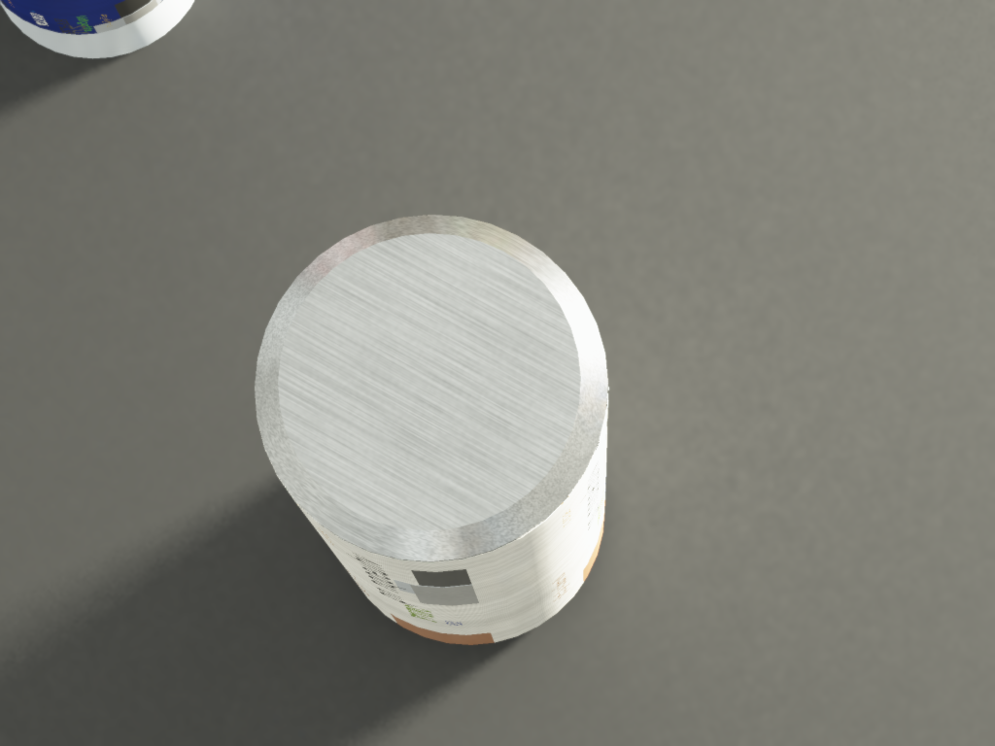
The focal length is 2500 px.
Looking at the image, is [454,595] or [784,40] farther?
[784,40]

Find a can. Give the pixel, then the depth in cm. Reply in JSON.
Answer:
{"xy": [442, 423], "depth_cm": 36.9}

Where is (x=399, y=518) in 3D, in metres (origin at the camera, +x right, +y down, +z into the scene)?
(-0.014, 0.021, 0.367)

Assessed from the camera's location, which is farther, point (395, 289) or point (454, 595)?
point (454, 595)

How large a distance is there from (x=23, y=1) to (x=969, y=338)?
0.658ft

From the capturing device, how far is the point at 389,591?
0.42 meters

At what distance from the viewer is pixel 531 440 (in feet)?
1.21

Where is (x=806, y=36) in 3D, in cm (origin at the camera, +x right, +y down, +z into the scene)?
(6.4, -7.0, 52.0)

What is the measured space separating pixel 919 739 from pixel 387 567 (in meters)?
0.15

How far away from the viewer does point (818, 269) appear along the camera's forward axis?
510 millimetres

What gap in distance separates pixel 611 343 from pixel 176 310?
0.09 metres

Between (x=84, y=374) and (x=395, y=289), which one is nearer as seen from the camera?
(x=395, y=289)

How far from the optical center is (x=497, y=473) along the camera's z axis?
0.37 meters

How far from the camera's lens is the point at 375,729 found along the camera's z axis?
1.621 ft

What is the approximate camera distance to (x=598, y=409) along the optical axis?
0.37 metres

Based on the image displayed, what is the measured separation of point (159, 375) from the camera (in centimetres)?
51.0

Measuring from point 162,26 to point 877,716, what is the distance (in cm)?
20.3

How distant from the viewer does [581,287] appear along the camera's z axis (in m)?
0.51
